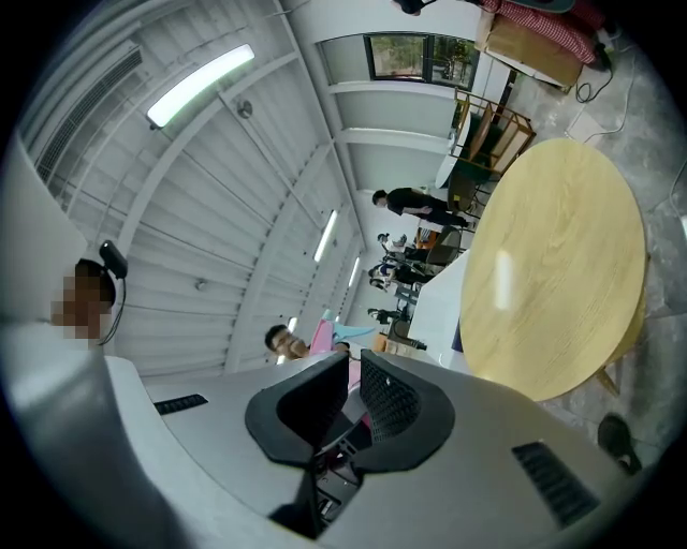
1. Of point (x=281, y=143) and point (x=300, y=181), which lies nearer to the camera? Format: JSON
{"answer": "point (x=281, y=143)"}
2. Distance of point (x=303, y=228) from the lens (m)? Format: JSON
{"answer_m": 2.83}
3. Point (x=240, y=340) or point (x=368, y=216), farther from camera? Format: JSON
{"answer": "point (x=368, y=216)"}
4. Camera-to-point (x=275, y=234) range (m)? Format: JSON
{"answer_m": 2.09}
